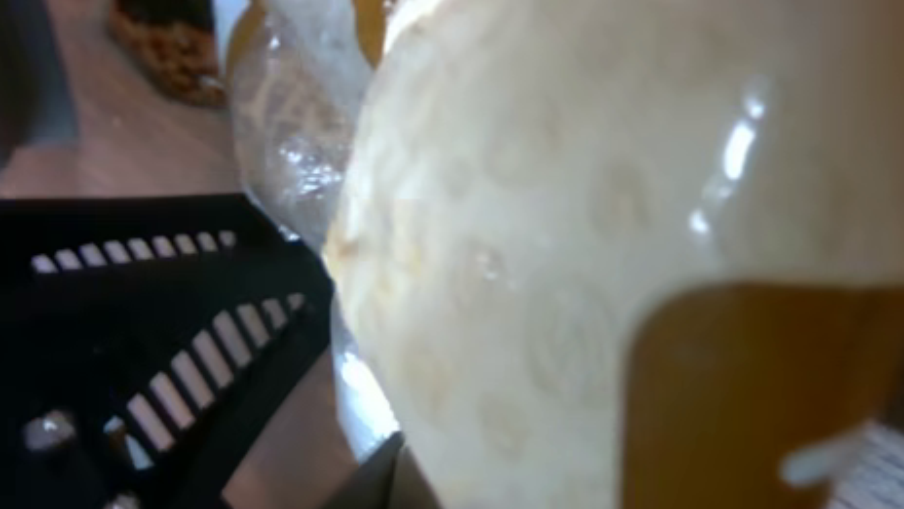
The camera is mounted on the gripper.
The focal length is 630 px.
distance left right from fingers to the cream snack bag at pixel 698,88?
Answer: right by 15 mm
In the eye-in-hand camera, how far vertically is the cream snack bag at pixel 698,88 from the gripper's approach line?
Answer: up by 59 mm
